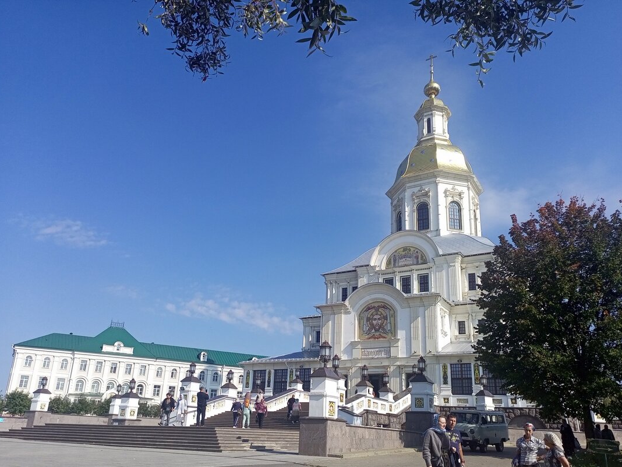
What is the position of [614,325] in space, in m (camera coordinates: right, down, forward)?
(9.60, 2.89, 16.65)

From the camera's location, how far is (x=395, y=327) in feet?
123

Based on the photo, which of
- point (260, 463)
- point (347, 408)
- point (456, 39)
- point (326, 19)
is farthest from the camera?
point (347, 408)

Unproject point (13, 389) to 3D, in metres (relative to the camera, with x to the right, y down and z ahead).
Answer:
(-35.48, 18.65, 63.81)

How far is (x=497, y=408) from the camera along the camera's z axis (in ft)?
99.7

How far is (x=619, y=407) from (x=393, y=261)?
84.6 feet

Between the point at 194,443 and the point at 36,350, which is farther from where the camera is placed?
the point at 36,350

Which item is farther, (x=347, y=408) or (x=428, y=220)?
(x=428, y=220)

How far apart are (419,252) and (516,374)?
2304cm

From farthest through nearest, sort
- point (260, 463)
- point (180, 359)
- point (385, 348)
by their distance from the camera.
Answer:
point (180, 359) → point (385, 348) → point (260, 463)

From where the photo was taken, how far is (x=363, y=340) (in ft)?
126

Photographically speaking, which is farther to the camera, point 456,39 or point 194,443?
point 194,443

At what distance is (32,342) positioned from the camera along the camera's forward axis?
68127mm

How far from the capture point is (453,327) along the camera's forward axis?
3869 centimetres

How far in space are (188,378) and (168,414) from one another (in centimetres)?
189

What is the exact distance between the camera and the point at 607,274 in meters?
17.8

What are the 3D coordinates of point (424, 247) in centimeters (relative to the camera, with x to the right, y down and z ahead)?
(870, 108, 4061)

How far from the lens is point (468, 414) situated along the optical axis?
21049 mm

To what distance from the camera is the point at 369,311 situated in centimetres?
3904

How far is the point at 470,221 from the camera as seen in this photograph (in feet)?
155

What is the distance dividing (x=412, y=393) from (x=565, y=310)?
719 cm

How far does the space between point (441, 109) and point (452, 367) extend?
2829 centimetres

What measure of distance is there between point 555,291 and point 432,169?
99.7 ft
